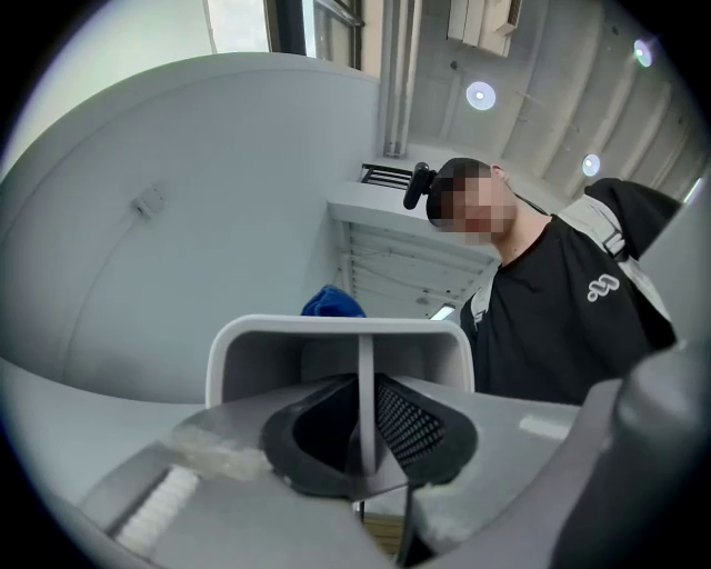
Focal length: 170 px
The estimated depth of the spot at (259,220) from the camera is 72cm.
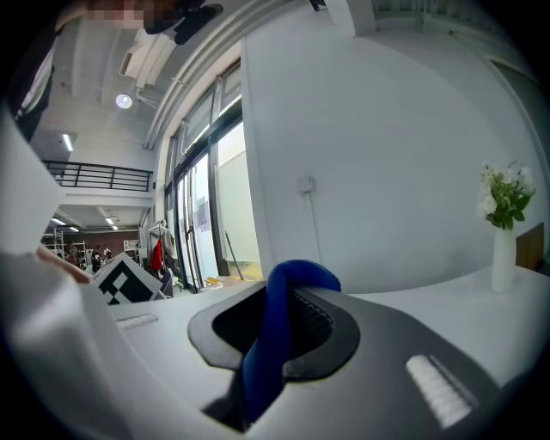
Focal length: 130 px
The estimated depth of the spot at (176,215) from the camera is 233cm.
